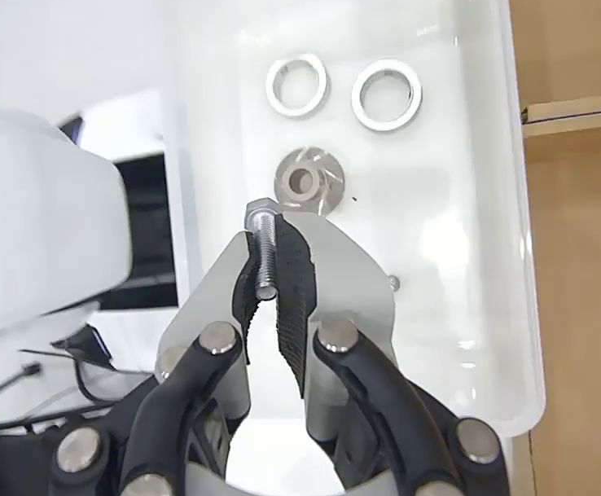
Tell me how far into the scene the silver threaded hex-head bolt at <265, 240> sits, measured from the camera. Use centimetres. Roughly is fine. Digits only.
13
Along the viewing direction, how far away is point <430, 162>? Use centimetres. Roughly is fine. Digits only.
28
Depth of point <367, 197> from the viewer? Use centimetres. Roughly is fine. Digits only.
30
Depth order question: does point <344, 187> come after point <312, 261> going away from the camera? Reply YES or NO.
YES.
I need to know if point <365, 19> is closer than 20 cm to the camera. Reply YES or NO.
NO.
Need depth of point <494, 315> from the camera. Use centimetres. Roughly is fine. Digits only.
27
the depth at point <450, 32>? Use centimetres. Roughly is fine. Digits only.
27
